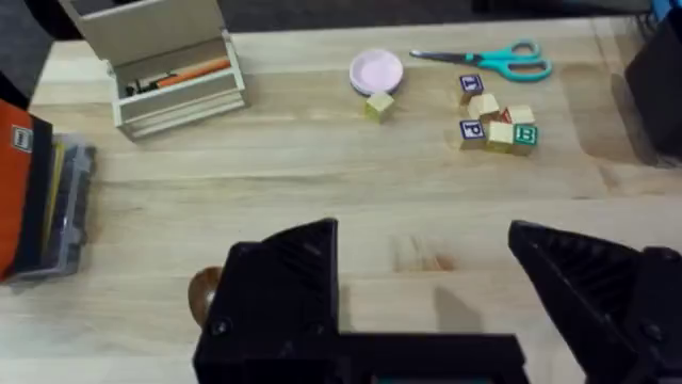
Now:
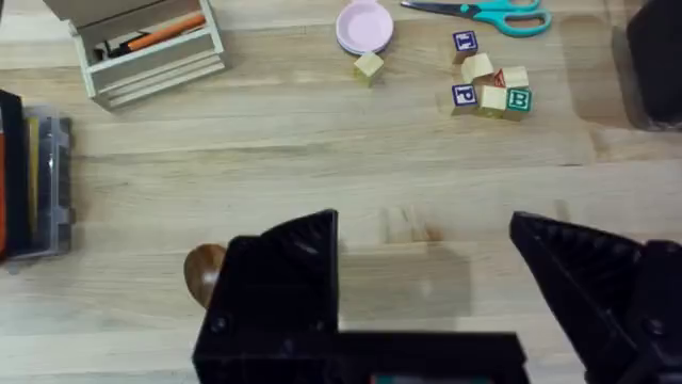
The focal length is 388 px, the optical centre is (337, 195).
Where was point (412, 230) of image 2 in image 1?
[423, 259]
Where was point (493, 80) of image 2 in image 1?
[500, 118]
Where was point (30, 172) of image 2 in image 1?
[50, 192]
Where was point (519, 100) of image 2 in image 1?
[526, 135]
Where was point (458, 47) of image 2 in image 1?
[465, 88]
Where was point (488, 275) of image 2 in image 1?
[503, 308]
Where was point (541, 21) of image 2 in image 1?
[543, 68]
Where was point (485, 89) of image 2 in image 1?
[492, 124]
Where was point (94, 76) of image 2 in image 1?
[122, 108]
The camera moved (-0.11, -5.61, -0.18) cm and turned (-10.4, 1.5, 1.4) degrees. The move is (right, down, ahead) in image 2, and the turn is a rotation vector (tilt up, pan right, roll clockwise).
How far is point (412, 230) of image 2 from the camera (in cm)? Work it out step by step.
Same point in image 1: (423, 259)
Lens distortion: small
Without the rotation = (423, 259) rotated by (10.4, -1.5, -1.4) degrees = (412, 186)
Shift in y = 186 - 230 = -44 px
Pixels from centre = 186 - 195 = -9 px
Depth = (focal length * move down - pixels from centre * move ahead) / shift = (388 * (-5.61) - (-9) * (-0.18)) / (-44) = (-2176.68 - 1.62) / (-44) = -2178.3 / (-44) = 49.5 cm
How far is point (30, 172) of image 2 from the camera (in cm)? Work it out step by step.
Same point in image 1: (50, 192)
Lens distortion: small
Without the rotation = (50, 192) rotated by (10.4, -1.5, -1.4) degrees = (28, 127)
Shift in y = 127 - 172 = -45 px
Pixels from centre = 127 - 195 = -68 px
Depth = (focal length * move down - pixels from centre * move ahead) / shift = (388 * (-5.61) - (-68) * (-0.18)) / (-45) = (-2176.68 - 12.24) / (-45) = -2188.92 / (-45) = 48.6 cm
